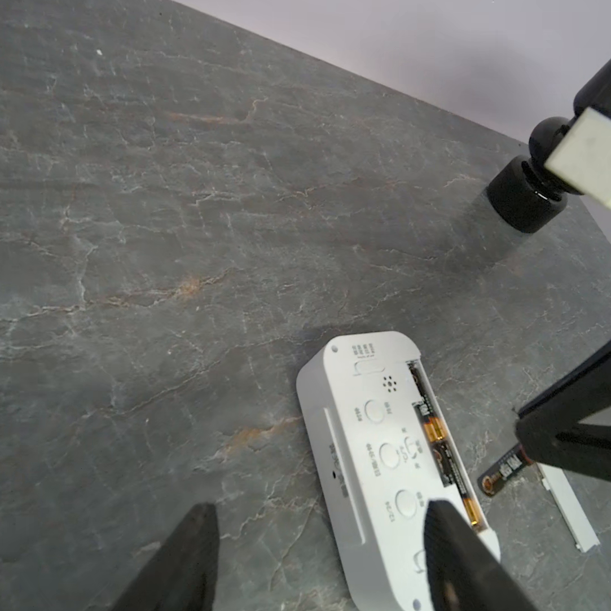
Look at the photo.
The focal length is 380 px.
the alarm at (x=377, y=479) horizontal side vs hand: right
the alarm at (x=377, y=479) distance from viewpoint: 19.3 cm
